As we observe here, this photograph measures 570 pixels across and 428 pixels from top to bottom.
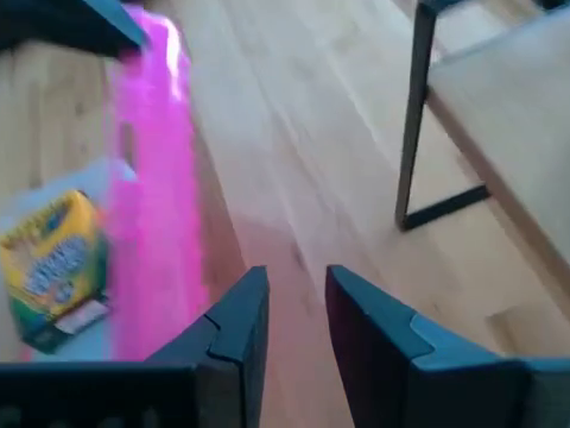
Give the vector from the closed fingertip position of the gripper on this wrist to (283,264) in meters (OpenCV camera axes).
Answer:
(-0.006, 0.017, 0.171)

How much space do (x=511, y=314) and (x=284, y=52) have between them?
0.949 ft

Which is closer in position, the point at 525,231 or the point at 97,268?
the point at 525,231

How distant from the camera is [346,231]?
0.28 metres

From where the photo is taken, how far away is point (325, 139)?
321mm

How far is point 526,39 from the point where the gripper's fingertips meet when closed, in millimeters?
121

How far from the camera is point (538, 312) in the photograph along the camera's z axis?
0.24 m

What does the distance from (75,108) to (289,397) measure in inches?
14.17

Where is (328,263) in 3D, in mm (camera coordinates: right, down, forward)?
(30, 35, 275)

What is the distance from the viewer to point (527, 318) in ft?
0.78

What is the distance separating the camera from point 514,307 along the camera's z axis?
0.789ft

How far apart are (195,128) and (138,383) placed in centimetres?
34.1

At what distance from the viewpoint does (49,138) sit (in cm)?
39.0

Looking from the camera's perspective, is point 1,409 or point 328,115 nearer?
point 1,409

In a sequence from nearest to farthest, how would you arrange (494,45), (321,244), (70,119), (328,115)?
(494,45) → (321,244) → (328,115) → (70,119)

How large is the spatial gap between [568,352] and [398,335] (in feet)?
0.72

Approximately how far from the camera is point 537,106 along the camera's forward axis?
131 mm

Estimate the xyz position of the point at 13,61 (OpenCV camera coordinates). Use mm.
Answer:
(-340, -191, 462)

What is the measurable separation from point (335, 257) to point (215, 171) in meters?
0.13

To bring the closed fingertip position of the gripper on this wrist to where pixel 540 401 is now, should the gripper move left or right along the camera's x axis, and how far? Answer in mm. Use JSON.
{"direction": "right", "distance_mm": 19}

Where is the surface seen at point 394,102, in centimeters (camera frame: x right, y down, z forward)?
(9.0, -9.1, 32.2)

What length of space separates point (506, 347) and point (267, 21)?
354 mm

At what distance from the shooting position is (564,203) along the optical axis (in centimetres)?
11.6

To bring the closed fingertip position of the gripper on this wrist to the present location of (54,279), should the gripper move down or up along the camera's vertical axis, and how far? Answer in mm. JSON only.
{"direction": "down", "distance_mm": 26}

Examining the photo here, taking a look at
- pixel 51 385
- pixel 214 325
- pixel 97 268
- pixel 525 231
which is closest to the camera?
pixel 51 385

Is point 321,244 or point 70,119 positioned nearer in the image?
point 321,244

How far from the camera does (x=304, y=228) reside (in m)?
0.29
